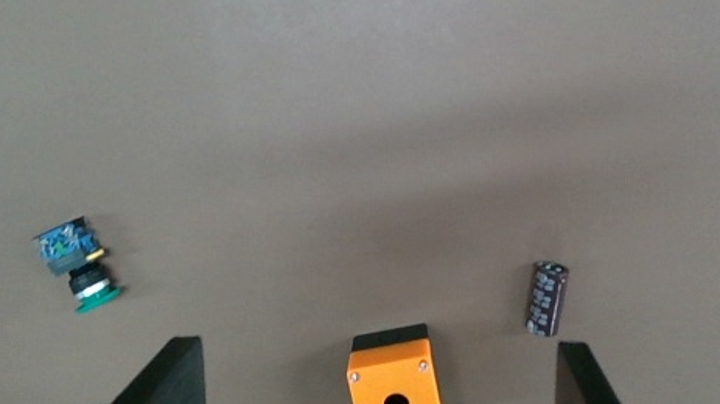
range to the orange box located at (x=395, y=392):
50.7 cm.
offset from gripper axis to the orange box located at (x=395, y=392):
1.1 cm left and 19.4 cm down.
